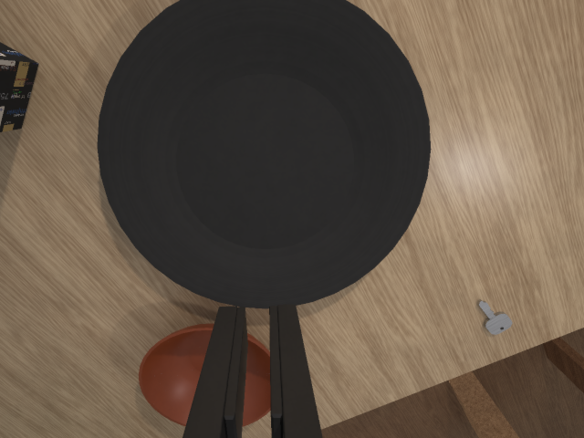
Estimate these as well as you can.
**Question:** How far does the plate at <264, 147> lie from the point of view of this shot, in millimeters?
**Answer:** Maybe 266 mm.

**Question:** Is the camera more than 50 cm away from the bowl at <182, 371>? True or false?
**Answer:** false

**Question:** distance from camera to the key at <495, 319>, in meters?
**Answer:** Looks like 0.359 m.

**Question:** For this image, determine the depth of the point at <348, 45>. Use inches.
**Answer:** The camera is 9.1 in from the point at <348, 45>.

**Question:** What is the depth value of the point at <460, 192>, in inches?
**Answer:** Somewhere near 11.8 in.

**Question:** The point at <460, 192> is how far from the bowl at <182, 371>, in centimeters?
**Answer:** They're about 34.9 cm apart.

